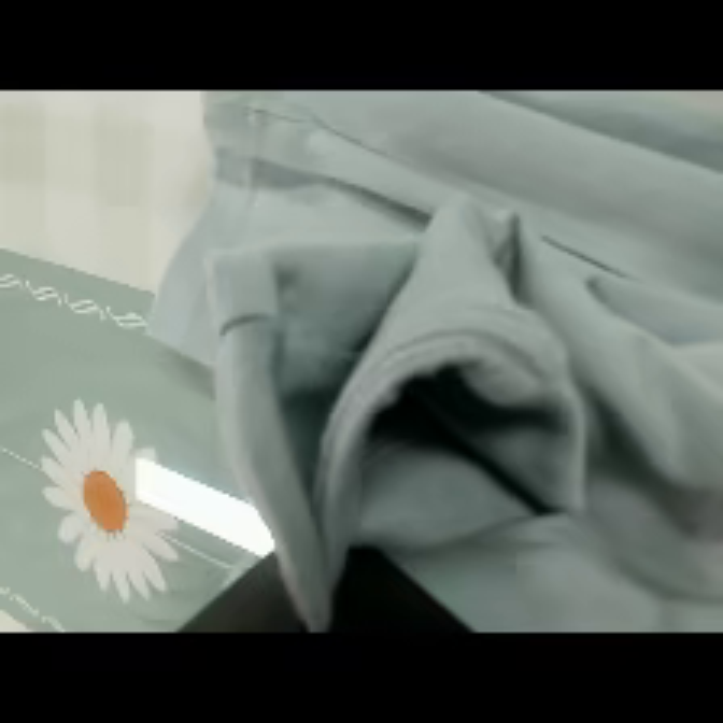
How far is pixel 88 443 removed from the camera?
444mm

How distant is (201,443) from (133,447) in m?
0.054

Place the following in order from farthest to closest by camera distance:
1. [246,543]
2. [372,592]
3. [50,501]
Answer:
[50,501] → [246,543] → [372,592]

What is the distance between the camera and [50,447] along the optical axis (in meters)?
0.468

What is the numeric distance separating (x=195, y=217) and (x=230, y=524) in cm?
15.8

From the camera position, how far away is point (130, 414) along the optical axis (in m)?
0.418

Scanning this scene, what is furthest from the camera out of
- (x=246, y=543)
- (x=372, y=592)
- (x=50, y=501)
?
(x=50, y=501)

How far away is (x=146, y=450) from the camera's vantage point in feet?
1.367

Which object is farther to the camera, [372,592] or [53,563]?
[53,563]

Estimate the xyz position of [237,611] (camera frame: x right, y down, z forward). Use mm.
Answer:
(-14, 39, 139)

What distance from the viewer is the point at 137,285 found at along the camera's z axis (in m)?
0.389

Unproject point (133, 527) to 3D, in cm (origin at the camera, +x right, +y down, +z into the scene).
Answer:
(-10.6, 7.4, 43.6)

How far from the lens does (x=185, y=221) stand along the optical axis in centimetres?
35.8

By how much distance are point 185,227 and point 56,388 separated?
15.4 cm

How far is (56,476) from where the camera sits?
47.2cm

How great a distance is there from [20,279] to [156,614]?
21.8cm

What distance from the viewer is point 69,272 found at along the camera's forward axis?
419 millimetres

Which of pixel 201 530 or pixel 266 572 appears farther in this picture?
pixel 201 530

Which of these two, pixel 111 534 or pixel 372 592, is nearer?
pixel 372 592

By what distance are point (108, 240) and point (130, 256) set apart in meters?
0.018

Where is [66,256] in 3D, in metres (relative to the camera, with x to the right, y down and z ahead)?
(-0.139, -0.082, 0.417)

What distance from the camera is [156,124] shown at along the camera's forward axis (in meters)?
0.352

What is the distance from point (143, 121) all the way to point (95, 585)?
0.284 meters
